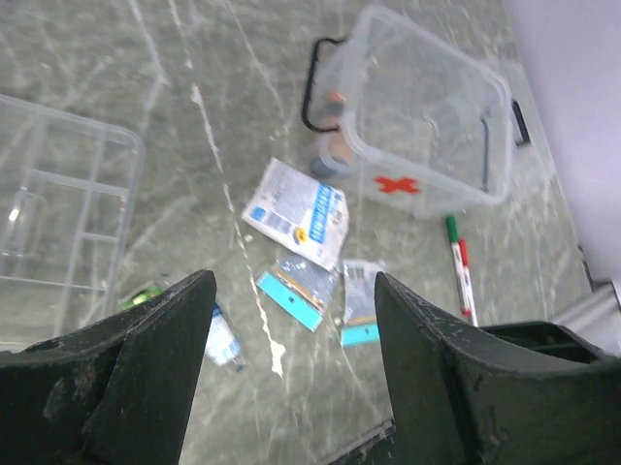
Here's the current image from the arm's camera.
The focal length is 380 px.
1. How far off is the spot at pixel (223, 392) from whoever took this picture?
Approximately 37.6 centimetres
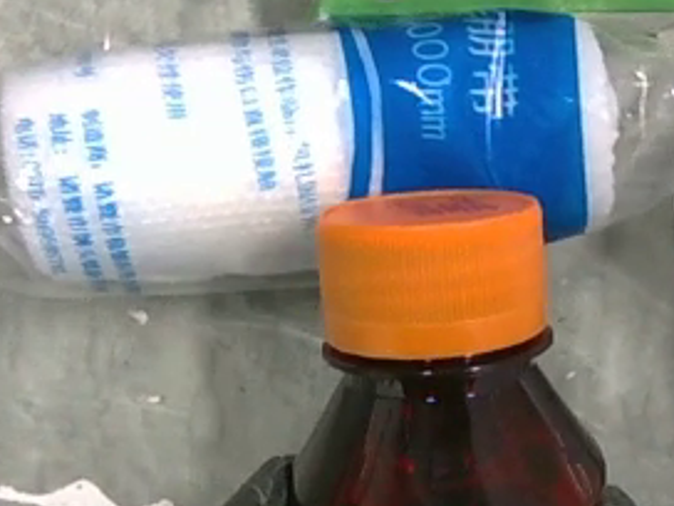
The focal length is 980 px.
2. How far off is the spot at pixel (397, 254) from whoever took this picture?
Approximately 11.1 centimetres
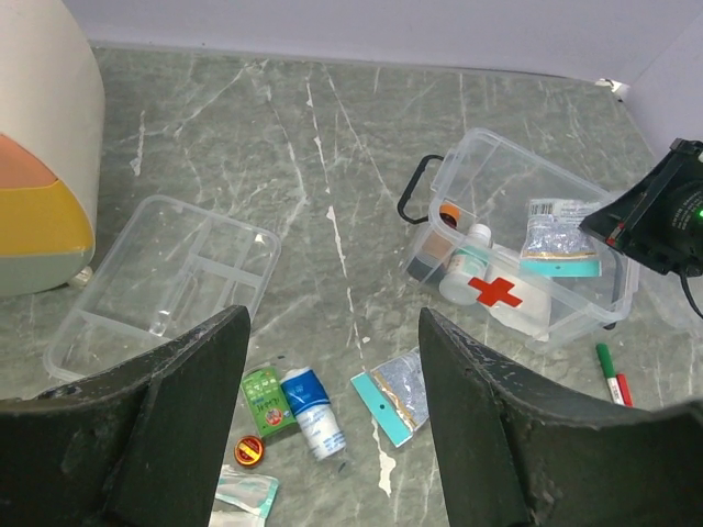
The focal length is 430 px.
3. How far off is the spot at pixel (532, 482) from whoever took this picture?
Approximately 6.2 centimetres
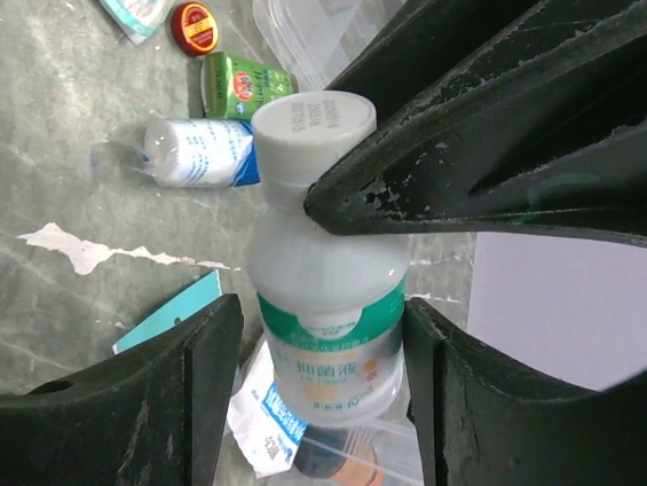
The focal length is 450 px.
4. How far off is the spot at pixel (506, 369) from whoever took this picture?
Approximately 8.2 centimetres
